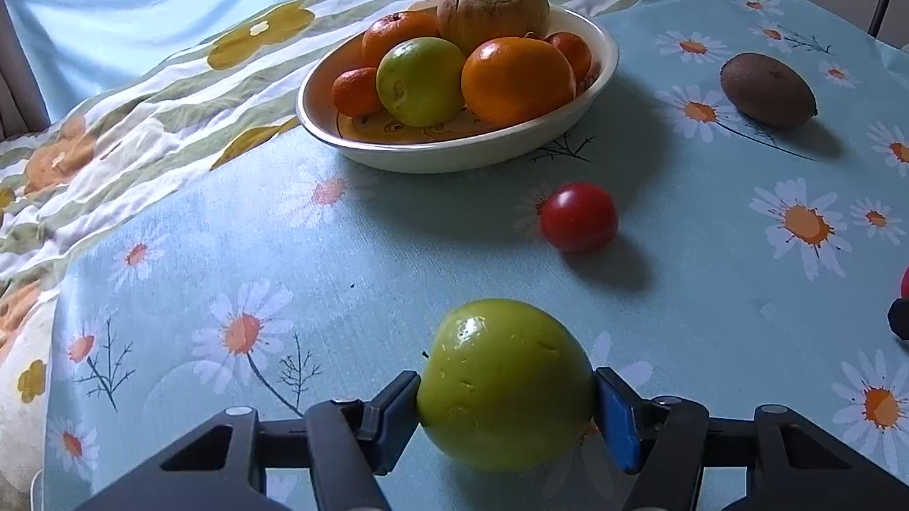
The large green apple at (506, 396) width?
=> About 4.8 cm.
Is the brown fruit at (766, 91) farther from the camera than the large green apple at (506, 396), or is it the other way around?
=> I'd go with the brown fruit.
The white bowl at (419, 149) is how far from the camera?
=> 21.3 cm.
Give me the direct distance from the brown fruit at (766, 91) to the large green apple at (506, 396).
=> About 24.0 cm.
